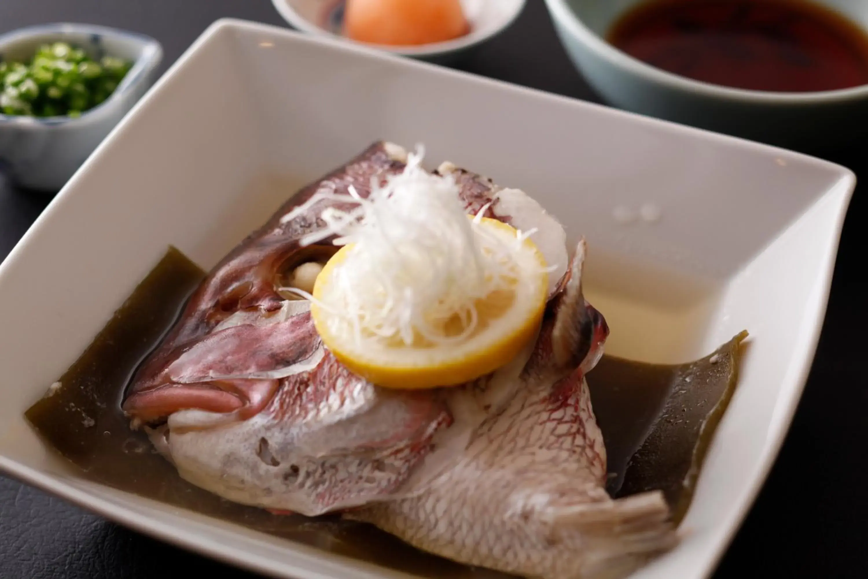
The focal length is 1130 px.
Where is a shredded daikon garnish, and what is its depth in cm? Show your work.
Location: (411, 259)
Edge pixels: (281, 220), (539, 272)
Size in the image = √((539 − 281)² + (272 − 220)²) = 263 px
True size ≈ 6.6 cm
Distance from the camera = focal length × true size / size in the image = 1130 × 6.6 / 263 = 28.4 cm
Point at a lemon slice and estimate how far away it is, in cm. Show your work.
Location: (457, 343)
Edge pixels: (326, 346), (545, 303)
Size in the image = √((545 − 326)² + (346 − 303)²) = 223 px
True size ≈ 5.6 cm
Distance from the camera = focal length × true size / size in the image = 1130 × 5.6 / 223 = 28.4 cm
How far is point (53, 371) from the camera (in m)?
0.321
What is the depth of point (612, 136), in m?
0.371
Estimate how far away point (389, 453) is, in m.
0.287
